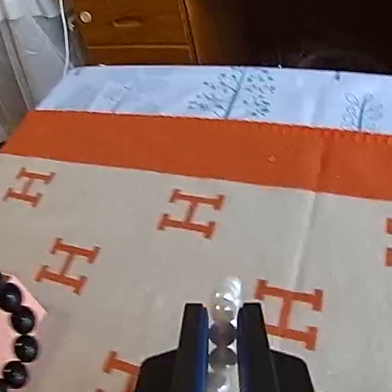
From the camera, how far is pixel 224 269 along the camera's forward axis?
32.1 centimetres

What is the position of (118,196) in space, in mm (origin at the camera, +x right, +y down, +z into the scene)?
(-67, 1, 392)

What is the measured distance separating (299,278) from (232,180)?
0.356ft

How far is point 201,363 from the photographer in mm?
95

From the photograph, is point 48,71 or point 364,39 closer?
point 364,39

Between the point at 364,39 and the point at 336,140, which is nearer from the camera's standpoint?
the point at 336,140

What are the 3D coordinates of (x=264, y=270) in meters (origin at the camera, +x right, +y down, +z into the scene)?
(0.047, 0.051, 0.313)

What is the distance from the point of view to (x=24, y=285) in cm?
34.7

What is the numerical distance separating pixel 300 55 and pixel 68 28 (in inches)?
26.41

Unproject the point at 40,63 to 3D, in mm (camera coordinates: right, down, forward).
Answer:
(-442, -373, 1217)

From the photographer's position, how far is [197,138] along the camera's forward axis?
42.5 centimetres

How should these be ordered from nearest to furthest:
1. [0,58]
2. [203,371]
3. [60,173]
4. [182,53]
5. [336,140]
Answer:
[203,371], [336,140], [60,173], [182,53], [0,58]

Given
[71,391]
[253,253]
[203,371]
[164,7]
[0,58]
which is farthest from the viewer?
[0,58]

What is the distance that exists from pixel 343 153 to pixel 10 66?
1.153m

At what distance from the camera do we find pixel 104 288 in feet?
1.084

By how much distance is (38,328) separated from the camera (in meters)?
0.316

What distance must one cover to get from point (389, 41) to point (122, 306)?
986mm

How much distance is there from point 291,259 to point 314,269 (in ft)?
0.062

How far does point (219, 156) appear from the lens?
40.1cm

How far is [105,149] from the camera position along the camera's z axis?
441mm

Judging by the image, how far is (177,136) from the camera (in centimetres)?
43.1

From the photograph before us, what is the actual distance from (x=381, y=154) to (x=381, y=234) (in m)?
0.085

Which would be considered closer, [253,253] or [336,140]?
[253,253]
